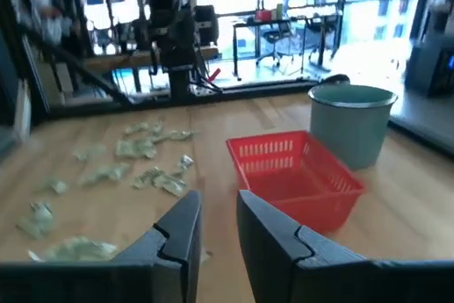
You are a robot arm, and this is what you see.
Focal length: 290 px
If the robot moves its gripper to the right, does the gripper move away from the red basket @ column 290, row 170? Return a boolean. False
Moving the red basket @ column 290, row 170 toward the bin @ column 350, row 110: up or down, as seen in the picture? Up
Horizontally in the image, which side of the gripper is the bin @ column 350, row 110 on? Right
